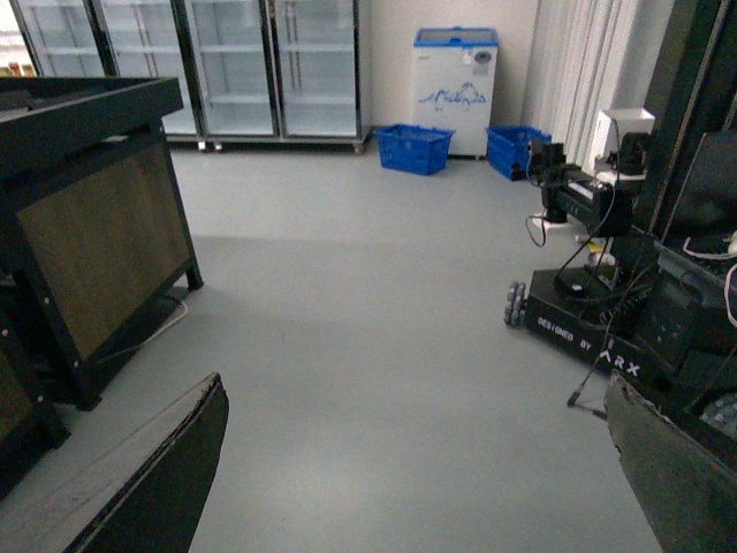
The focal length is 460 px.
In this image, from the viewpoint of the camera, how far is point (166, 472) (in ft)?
0.254

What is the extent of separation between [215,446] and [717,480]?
8.8cm

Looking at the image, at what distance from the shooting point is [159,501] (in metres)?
0.076

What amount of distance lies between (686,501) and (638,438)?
13mm

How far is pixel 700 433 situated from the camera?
0.079m

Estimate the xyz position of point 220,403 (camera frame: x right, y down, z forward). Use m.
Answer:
(-0.031, 0.026, 0.096)

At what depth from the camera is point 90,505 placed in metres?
0.062

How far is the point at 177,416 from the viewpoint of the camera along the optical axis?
0.270ft

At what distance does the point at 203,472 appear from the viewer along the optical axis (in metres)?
0.090

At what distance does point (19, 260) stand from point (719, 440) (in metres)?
1.220

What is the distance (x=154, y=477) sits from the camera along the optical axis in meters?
0.075

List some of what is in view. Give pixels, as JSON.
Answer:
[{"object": "dark wooden stand", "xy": [92, 242]}]

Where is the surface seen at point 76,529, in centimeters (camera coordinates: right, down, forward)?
(-4.0, 3.4, 6.2)

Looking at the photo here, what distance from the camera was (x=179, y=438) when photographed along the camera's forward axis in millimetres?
81

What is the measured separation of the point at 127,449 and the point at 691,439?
9.2 centimetres
